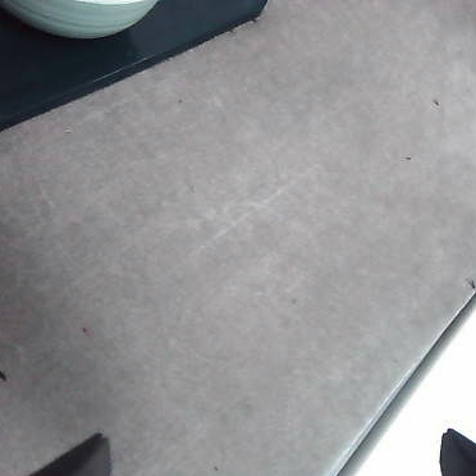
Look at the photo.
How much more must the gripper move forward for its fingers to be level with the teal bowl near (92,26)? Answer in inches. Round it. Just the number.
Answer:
9
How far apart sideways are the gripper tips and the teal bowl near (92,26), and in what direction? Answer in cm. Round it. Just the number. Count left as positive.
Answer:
10
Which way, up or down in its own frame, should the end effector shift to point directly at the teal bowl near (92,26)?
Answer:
up
